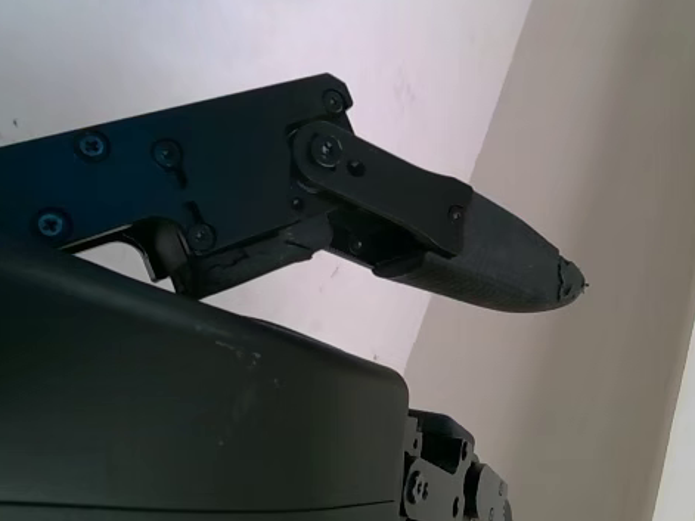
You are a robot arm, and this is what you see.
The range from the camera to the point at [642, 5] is fifty-five centimetres.
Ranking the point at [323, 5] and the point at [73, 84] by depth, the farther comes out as the point at [323, 5].
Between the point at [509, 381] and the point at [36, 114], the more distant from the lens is the point at [509, 381].
